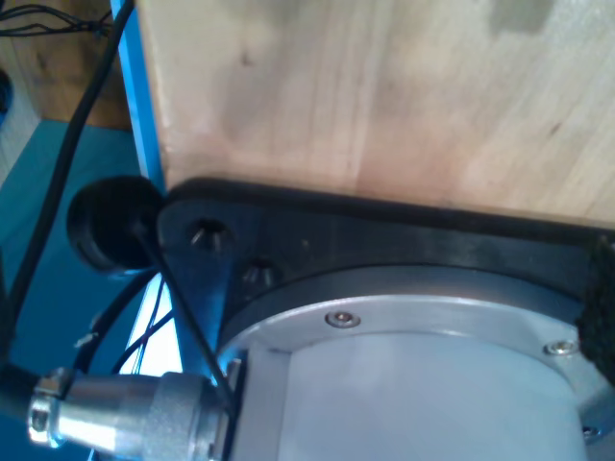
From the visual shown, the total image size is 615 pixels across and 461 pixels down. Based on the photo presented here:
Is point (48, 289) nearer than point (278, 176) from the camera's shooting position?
No

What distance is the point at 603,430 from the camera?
0.179 metres

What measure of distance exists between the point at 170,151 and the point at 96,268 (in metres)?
0.037

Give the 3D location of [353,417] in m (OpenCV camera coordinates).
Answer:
(0.011, 0.040, 0.129)

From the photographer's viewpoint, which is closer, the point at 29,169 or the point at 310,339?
the point at 310,339

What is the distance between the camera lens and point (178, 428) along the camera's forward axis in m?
0.145

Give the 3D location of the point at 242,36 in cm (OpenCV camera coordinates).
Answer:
(-1.1, -3.4, 10.1)

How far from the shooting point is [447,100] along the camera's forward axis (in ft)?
0.345

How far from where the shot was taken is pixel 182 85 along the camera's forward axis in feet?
0.360

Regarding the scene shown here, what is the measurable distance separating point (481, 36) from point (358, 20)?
2.0cm

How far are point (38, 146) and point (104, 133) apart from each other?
0.128 m

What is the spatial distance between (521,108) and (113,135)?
3.584ft

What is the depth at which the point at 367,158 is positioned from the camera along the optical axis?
11.8cm

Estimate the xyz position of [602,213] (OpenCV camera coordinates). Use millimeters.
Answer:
(61, -4, 122)

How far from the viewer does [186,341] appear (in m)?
0.163

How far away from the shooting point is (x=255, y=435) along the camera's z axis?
0.140 meters

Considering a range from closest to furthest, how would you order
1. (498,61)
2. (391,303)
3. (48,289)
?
(498,61) → (391,303) → (48,289)

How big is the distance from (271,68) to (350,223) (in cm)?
3.7

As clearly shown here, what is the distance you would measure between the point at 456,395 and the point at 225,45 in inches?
3.44

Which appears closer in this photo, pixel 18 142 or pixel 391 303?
pixel 391 303

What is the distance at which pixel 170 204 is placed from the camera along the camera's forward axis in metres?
0.127

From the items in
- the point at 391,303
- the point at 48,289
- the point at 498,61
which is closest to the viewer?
the point at 498,61

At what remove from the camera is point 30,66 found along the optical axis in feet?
3.457
